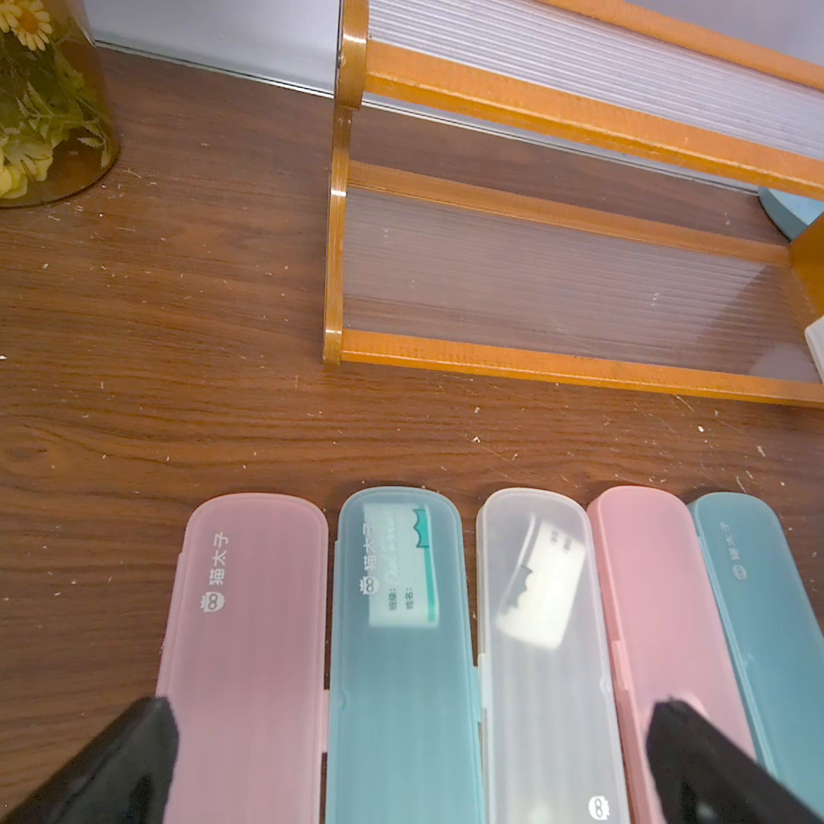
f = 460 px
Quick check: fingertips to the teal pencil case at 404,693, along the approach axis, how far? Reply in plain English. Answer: The approach-axis offset between the TCP and the teal pencil case at 404,693 is 9.5 centimetres.
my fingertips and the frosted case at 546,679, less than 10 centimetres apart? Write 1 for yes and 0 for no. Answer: 0
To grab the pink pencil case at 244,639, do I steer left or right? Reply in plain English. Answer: From the hand's current position, the pink pencil case at 244,639 is to the left.
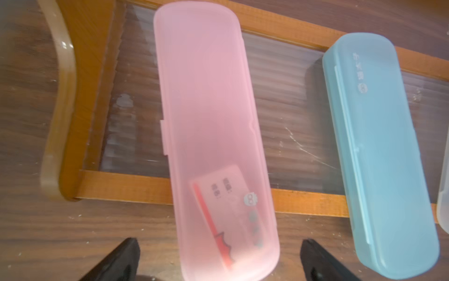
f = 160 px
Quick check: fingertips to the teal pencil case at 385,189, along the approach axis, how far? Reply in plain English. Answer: The approach-axis offset between the TCP and the teal pencil case at 385,189 is 5.3 centimetres.
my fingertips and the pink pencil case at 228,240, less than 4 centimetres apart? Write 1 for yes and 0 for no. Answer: 1
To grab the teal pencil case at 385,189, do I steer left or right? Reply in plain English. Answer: From the hand's current position, the teal pencil case at 385,189 is to the right.
